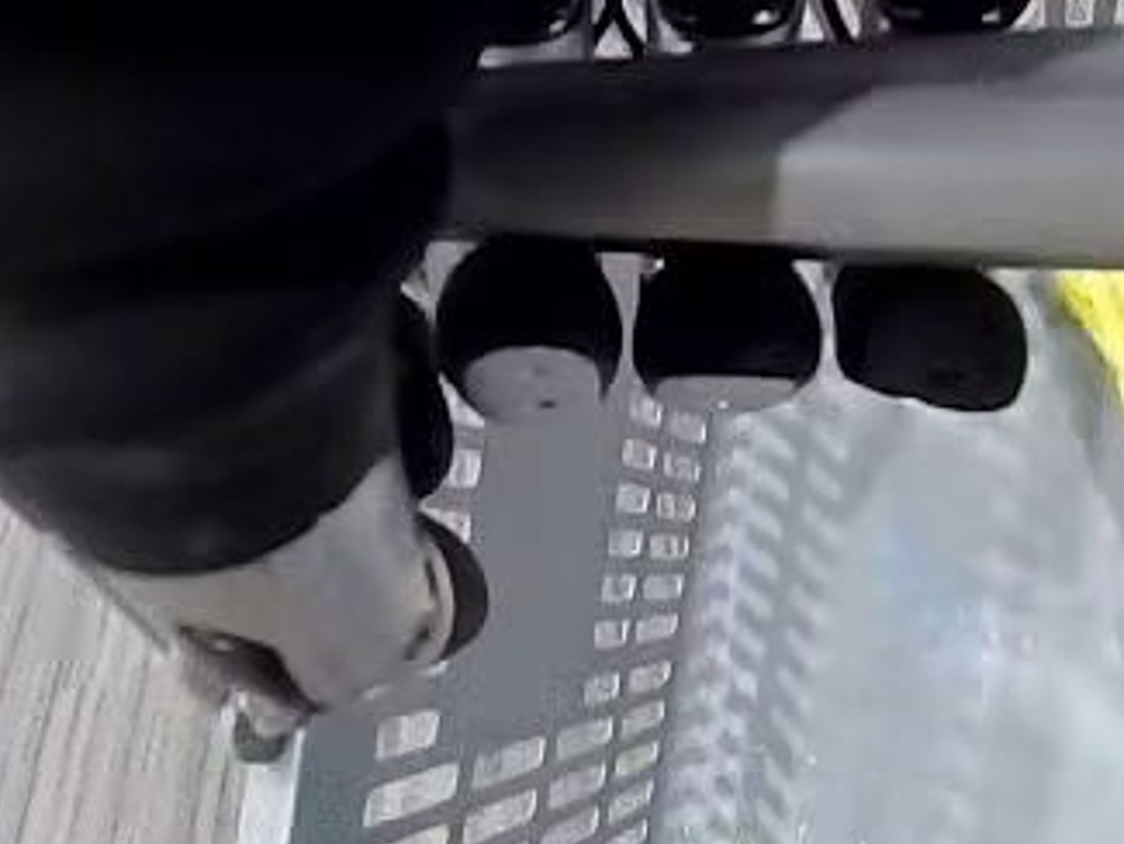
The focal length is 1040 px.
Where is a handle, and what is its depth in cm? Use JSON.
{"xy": [1094, 143], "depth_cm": 7.5}
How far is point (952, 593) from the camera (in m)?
0.32
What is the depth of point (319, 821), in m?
0.19
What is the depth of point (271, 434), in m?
0.07
